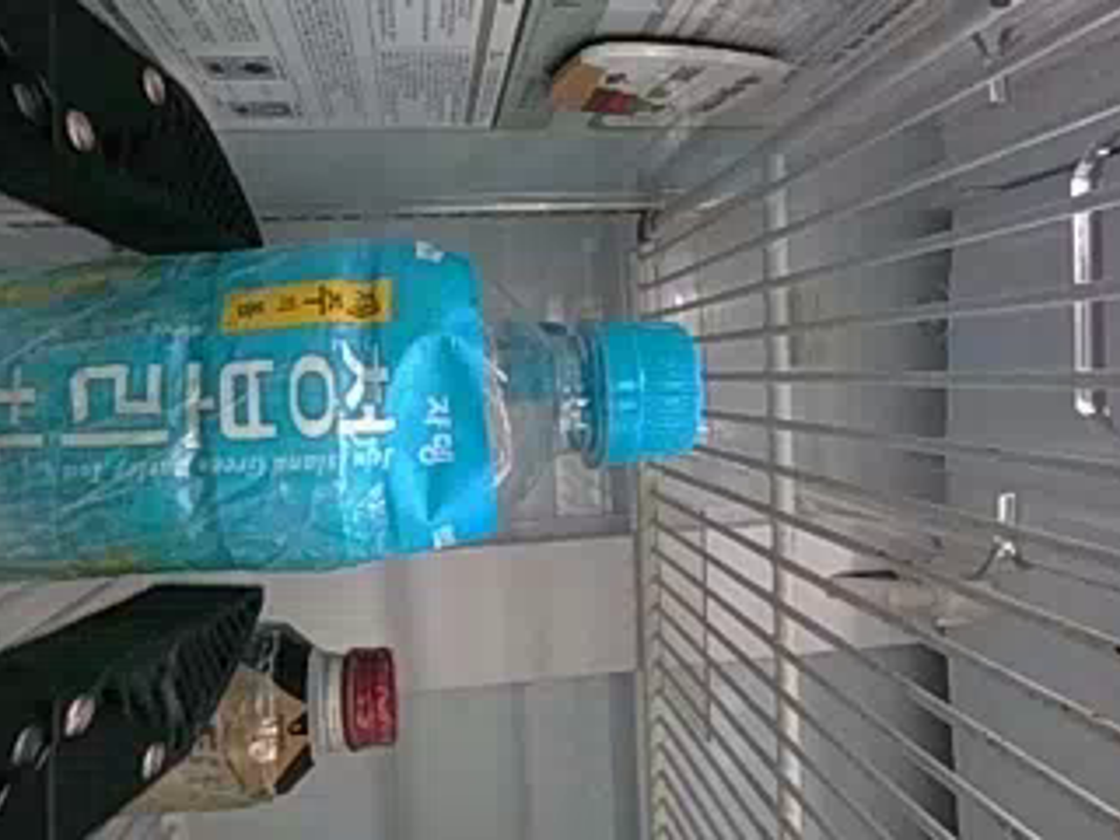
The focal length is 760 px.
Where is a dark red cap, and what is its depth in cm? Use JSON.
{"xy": [369, 680], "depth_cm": 28.9}
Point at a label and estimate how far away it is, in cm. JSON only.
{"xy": [159, 425], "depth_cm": 12.5}
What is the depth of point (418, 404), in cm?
13.4
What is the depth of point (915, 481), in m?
0.483
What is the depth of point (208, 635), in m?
0.149
